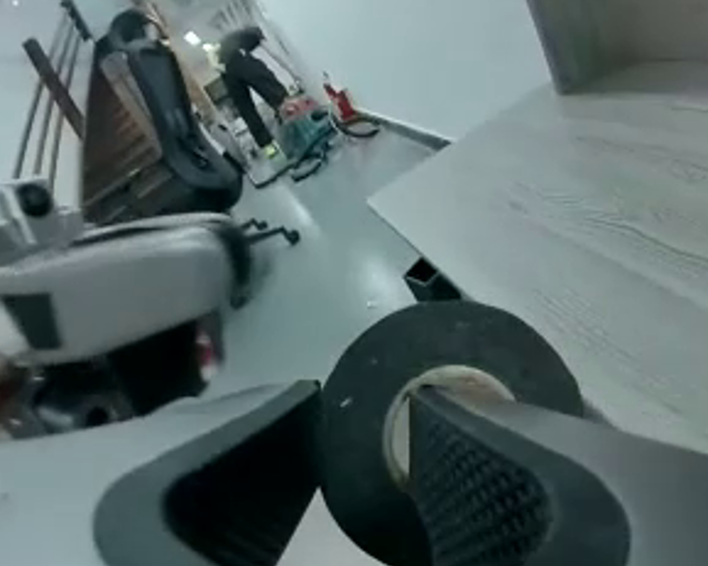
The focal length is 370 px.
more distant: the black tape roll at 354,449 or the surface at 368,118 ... surface at 368,118
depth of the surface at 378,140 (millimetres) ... 2148
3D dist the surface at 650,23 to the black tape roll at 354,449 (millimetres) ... 607
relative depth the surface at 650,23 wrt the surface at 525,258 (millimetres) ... 59
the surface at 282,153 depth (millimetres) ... 2762
